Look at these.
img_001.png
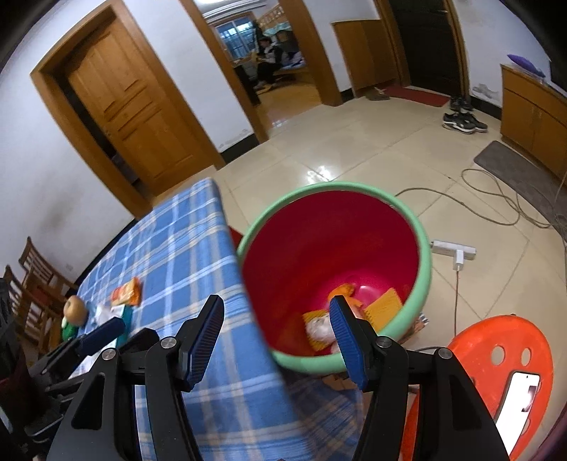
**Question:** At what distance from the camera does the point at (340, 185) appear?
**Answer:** 286 mm

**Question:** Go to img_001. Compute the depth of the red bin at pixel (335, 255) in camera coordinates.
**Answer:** 400 mm

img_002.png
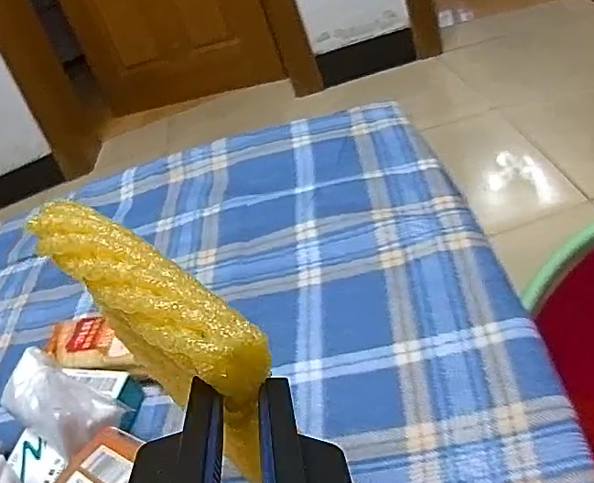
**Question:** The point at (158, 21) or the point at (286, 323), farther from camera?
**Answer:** the point at (158, 21)

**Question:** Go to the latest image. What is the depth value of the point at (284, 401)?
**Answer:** 108 mm

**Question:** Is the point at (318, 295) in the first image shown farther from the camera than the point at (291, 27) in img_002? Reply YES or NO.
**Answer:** NO

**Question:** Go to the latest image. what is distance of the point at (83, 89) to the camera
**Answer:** 2402 mm

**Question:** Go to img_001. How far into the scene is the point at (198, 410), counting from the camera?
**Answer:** 157 mm

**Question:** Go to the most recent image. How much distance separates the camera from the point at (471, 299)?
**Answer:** 270 mm

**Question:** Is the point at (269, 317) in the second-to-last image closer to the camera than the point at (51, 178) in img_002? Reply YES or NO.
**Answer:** YES

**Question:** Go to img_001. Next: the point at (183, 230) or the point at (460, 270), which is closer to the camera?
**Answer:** the point at (183, 230)

